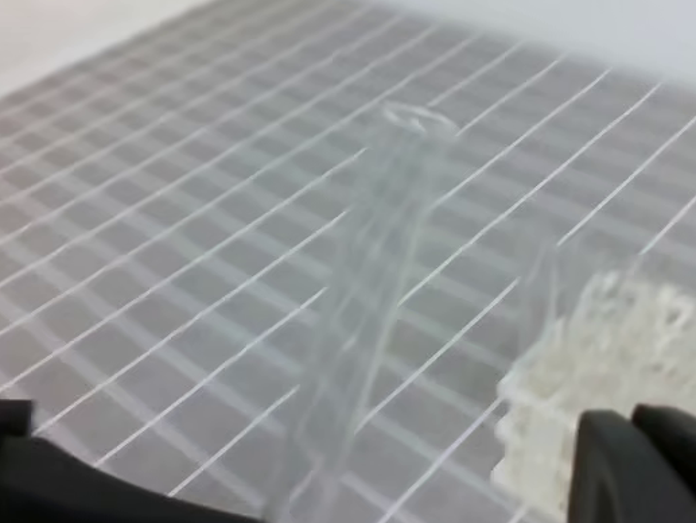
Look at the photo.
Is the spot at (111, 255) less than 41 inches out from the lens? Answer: yes
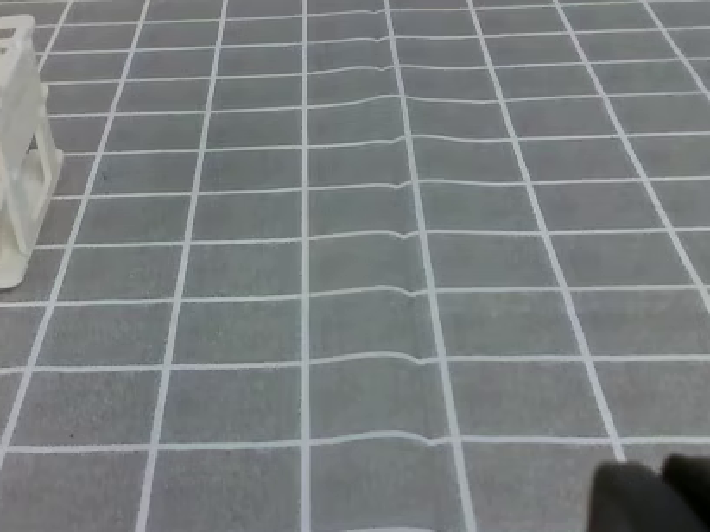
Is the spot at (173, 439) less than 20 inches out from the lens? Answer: yes
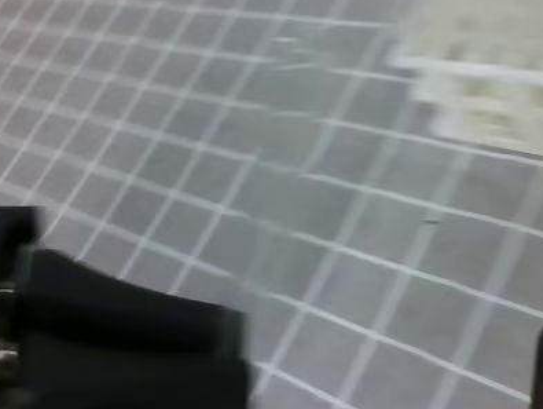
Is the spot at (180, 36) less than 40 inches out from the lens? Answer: yes
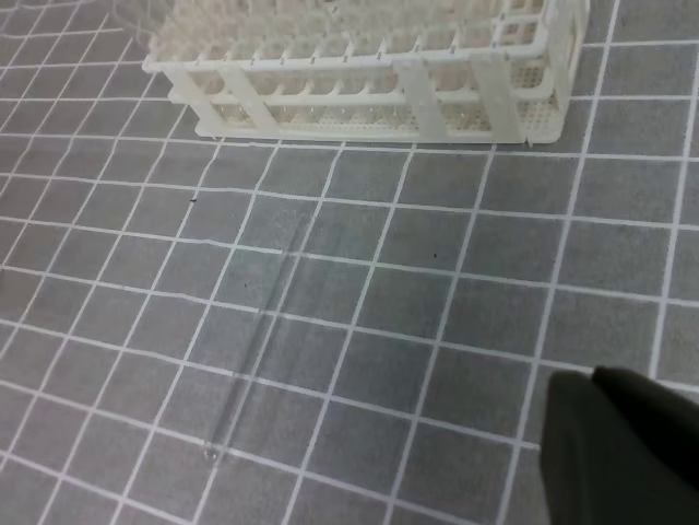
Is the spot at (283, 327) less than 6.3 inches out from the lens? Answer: no
